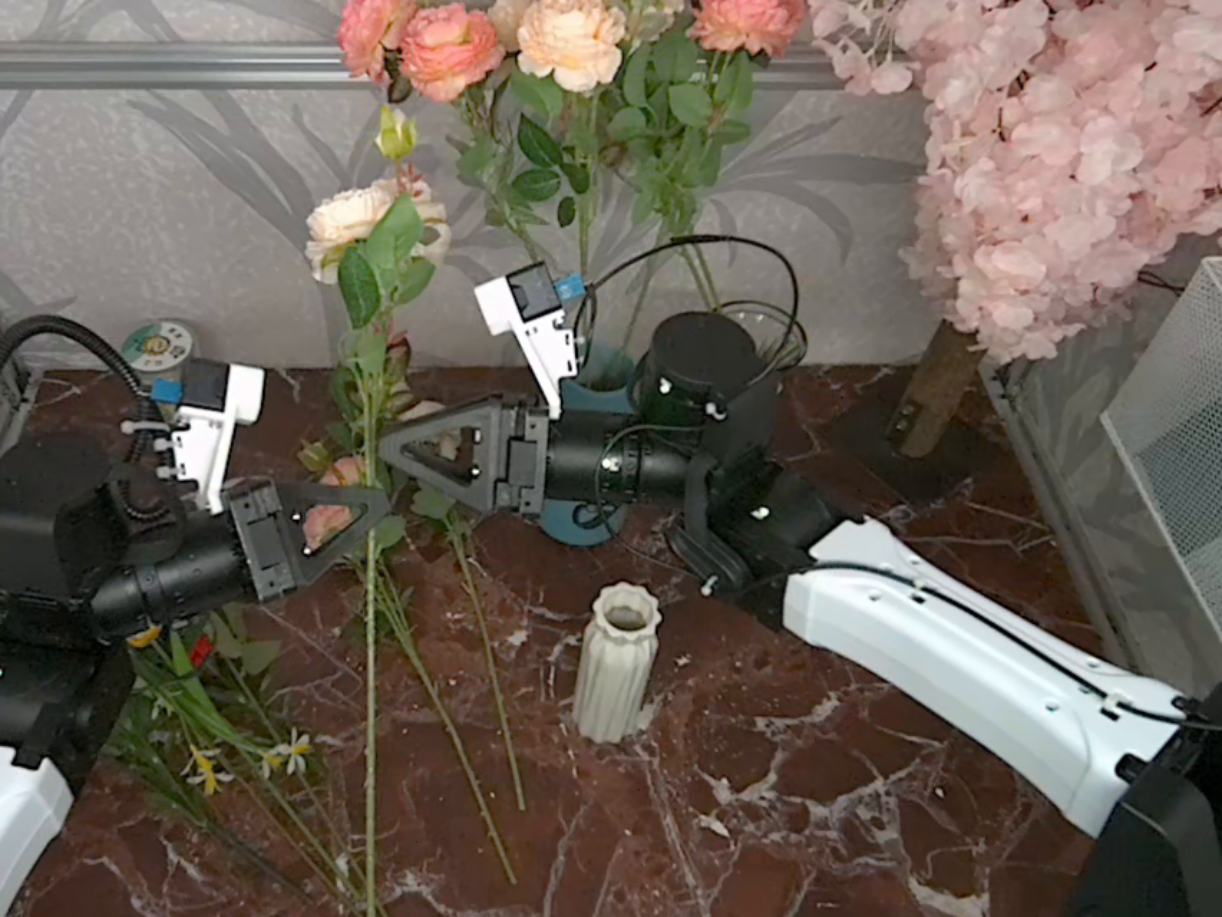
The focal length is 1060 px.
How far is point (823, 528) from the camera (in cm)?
57.6
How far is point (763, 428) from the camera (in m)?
0.58
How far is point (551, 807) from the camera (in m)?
0.90
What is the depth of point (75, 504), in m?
0.52
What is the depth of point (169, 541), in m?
0.59
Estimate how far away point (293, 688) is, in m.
0.98
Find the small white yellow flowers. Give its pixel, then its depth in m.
(198, 772), 0.853 m
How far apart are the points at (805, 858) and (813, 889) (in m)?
0.02
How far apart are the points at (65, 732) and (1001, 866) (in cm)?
76.0
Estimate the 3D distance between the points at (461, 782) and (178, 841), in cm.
24.2
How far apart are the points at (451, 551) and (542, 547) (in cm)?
9.5
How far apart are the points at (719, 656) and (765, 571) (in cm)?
45.5
